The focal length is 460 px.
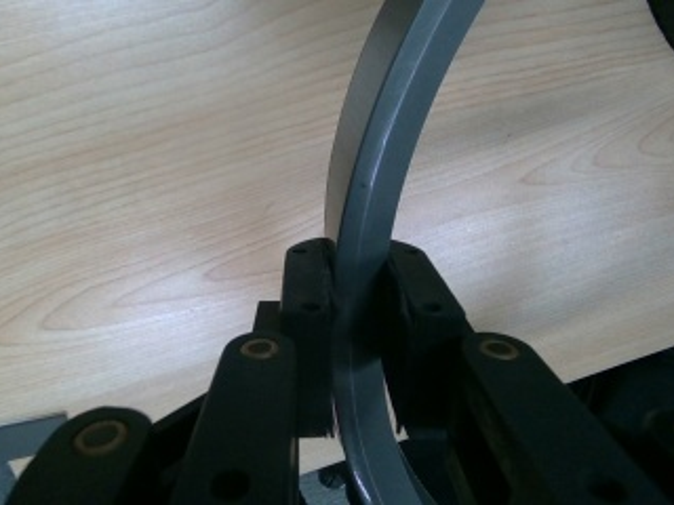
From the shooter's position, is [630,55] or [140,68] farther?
[630,55]

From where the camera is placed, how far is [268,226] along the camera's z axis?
0.801 feet

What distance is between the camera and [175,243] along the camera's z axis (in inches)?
9.27

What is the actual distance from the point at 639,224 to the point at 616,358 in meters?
0.09

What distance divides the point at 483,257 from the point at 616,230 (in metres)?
0.09

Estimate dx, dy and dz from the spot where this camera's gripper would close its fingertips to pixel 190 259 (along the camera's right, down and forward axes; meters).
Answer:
(-0.080, -0.004, 0.125)

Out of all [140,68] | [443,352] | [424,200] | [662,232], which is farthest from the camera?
[662,232]

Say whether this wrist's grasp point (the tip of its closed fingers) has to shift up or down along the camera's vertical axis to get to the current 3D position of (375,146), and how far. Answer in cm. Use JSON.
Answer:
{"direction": "up", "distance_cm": 2.7}

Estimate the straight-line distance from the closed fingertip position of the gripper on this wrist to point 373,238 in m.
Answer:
0.03

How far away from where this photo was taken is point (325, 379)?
81 mm

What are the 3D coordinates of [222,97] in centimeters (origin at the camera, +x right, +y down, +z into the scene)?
(-5.8, -7.7, 22.5)

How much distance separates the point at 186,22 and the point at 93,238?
117 millimetres

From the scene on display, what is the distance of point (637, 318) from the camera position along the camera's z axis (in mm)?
312

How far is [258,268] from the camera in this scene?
0.814 feet

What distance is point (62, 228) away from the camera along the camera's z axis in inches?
8.71

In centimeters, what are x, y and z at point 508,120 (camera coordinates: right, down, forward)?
(9.5, -7.3, 26.0)

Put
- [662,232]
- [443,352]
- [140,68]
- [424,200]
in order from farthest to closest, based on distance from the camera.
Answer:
[662,232], [424,200], [140,68], [443,352]

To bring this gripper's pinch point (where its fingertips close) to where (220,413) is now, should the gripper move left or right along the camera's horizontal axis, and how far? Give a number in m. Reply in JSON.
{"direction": "left", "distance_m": 0.017}

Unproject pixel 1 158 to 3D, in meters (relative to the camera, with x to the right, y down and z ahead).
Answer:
(-0.162, -0.045, 0.208)

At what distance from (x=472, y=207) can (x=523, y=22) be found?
3.98 inches

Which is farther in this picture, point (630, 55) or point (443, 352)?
point (630, 55)

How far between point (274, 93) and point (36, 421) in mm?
219

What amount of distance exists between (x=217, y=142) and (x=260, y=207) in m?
0.04

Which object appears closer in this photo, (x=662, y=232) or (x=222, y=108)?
(x=222, y=108)

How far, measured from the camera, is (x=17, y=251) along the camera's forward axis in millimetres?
219

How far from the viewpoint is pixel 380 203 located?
89mm

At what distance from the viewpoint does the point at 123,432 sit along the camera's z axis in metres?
0.06
